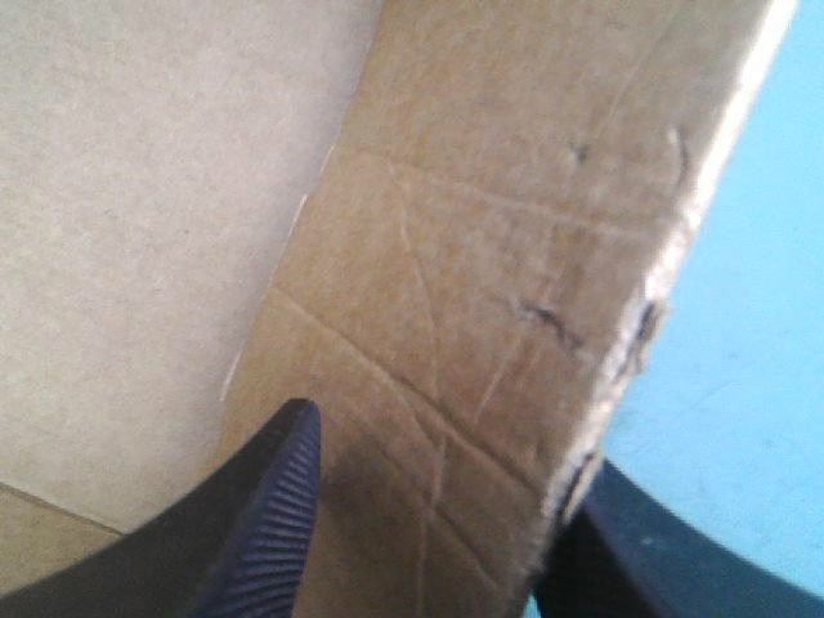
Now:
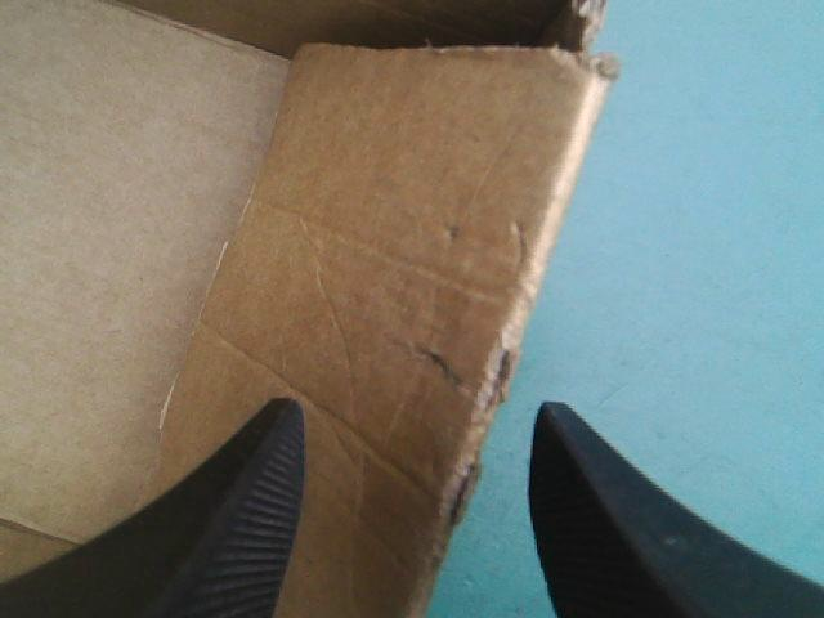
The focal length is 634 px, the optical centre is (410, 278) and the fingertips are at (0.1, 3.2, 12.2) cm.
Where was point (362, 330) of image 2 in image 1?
[452, 286]
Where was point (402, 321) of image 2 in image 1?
[504, 272]
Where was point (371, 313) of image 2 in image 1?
[465, 265]
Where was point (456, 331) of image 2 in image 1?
[577, 280]
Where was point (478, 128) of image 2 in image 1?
[626, 11]
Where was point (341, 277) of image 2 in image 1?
[431, 224]
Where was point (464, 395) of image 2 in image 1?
[585, 361]
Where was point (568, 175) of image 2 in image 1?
[762, 53]
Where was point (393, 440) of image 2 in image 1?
[484, 419]
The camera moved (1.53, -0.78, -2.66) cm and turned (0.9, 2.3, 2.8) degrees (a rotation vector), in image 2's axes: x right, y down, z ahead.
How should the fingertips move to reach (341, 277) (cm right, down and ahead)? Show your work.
Match in image 1: (431, 224)
Lens distortion: small
With the camera's turn undone = (431, 224) rotated by (-0.9, -2.3, -2.8) degrees = (403, 234)
Disparity in x = 403 - 341 = 62 px
Pixels from centre = 403 - 410 = -7 px
Depth = (focal length · move right - pixels from centre · move ahead) / disparity = (634 · 1.53 - (-7) · (-2.66)) / 62 = (970.02 - 18.62) / 62 = 951.4 / 62 = 15.3 cm
Right of the camera = (x - centre x) · depth / focal length = (341 - 410) · 15.3 / 634 = -1.7 cm
Down from the camera = (y - centre y) · depth / focal length = (277 - 278) · 15.3 / 634 = 0.0 cm
Offset = (right, down, depth) - fingertips = (-1.7, 0.0, 15.3) - (0.1, 3.2, 12.2) = (-1.8, -3.2, 3.1) cm
Between the fingers? no
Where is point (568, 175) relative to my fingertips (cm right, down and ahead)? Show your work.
Match in image 1: (762, 53)
Lens distortion: small
With the camera's turn undone = (762, 53) rotated by (-0.9, -2.3, -2.8) degrees = (717, 53)
Disparity in x = 717 - 568 = 149 px
Pixels from centre = 717 - 410 = 307 px
Depth = (focal length · move right - pixels from centre · move ahead) / disparity = (634 · 1.53 - 307 · (-2.66)) / 149 = (970.02 - (-816.62)) / 149 = 1786.64 / 149 = 12.0 cm
Right of the camera = (x - centre x) · depth / focal length = (568 - 410) · 12.0 / 634 = 3.0 cm
Down from the camera = (y - centre y) · depth / focal length = (175 - 278) · 12.0 / 634 = -1.9 cm
Offset = (right, down, depth) - fingertips = (3.0, -1.9, 12.0) - (0.1, 3.2, 12.2) = (2.9, -5.1, -0.2) cm
Between the fingers? no
